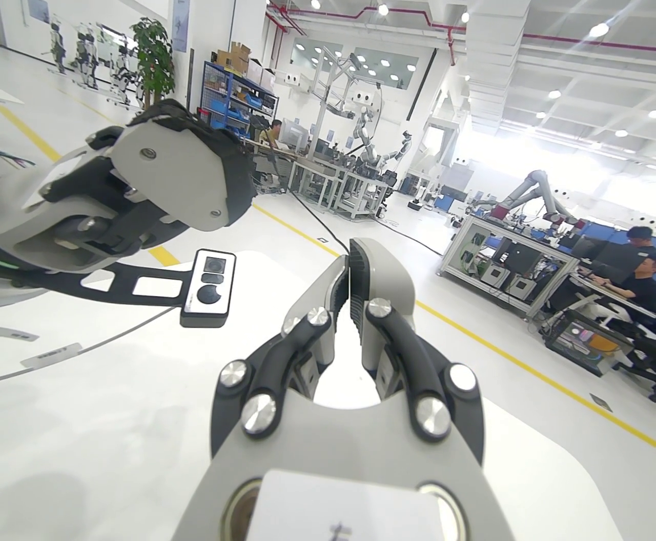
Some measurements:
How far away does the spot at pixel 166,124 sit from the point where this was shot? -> 100 mm
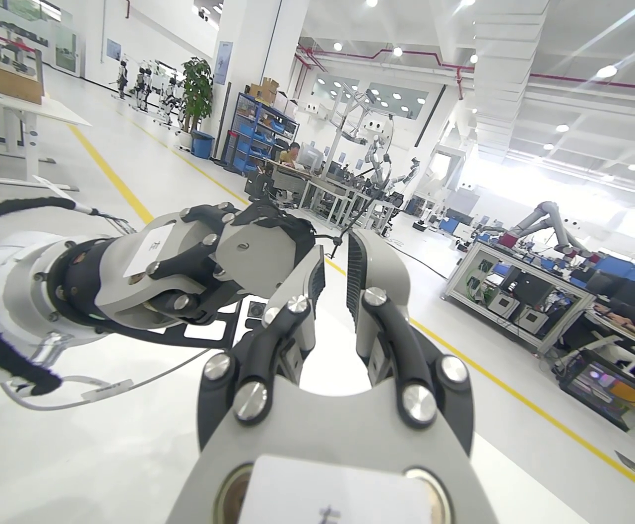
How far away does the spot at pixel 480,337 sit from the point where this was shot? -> 2469 mm
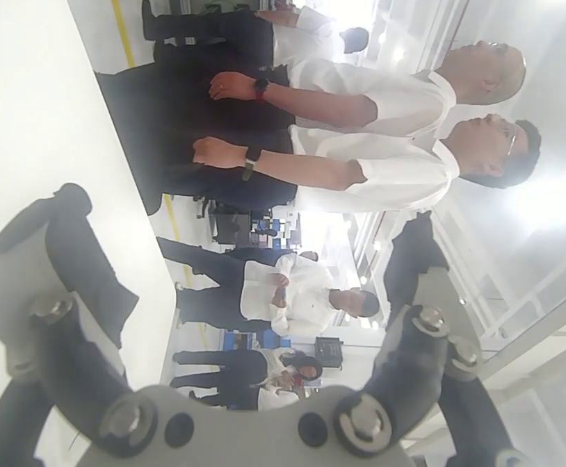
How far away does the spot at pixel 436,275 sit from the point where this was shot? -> 105 mm
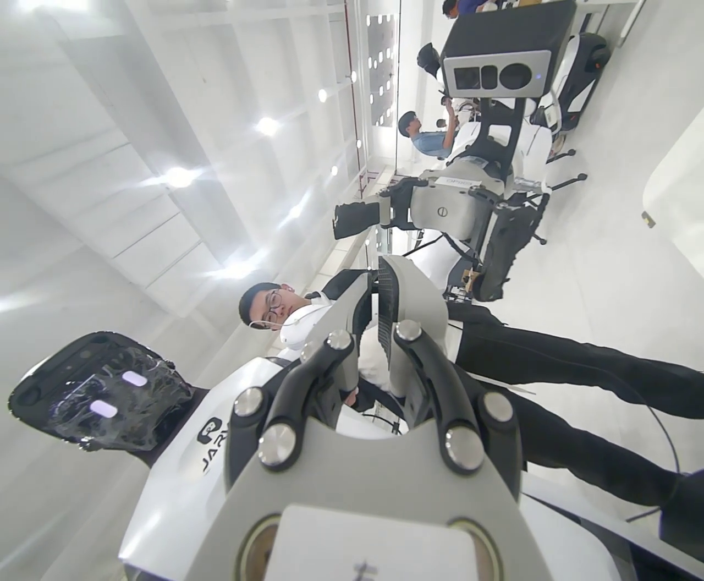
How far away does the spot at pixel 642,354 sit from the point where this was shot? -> 1156 mm
